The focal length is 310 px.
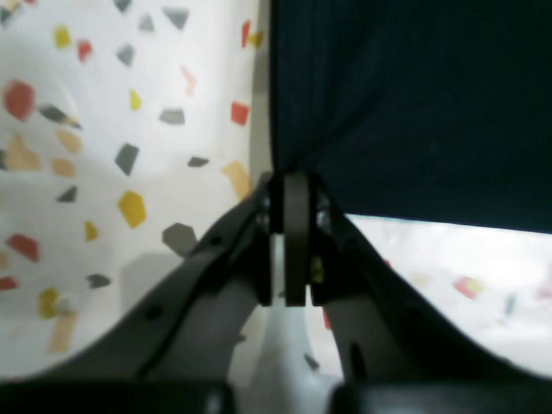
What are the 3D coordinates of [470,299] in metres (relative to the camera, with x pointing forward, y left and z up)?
(0.129, -0.083, -0.040)

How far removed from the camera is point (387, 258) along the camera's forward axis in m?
0.13

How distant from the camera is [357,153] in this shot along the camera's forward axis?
12.5 cm

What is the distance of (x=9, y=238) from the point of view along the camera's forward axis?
135 millimetres

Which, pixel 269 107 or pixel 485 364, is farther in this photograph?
pixel 269 107

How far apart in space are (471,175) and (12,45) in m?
0.19

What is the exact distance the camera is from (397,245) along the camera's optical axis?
4.99 inches

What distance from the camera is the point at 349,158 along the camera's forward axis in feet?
0.41

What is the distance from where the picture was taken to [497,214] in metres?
0.12

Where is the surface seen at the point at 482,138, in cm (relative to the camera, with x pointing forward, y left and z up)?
(12.5, -8.5, 2.8)

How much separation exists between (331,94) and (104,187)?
100 millimetres

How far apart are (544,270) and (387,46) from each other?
0.11 metres

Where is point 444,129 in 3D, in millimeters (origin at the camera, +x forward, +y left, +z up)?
(125, -69, 32)

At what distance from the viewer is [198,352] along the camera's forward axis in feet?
0.22

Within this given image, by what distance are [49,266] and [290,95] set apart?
12.4 cm

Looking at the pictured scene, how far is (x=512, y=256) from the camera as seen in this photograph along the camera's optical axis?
0.13 m

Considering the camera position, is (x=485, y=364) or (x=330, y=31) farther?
(x=330, y=31)

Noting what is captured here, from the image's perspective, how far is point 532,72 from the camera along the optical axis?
0.12m

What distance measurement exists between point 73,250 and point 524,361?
7.85 inches

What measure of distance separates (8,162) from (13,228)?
0.03 metres
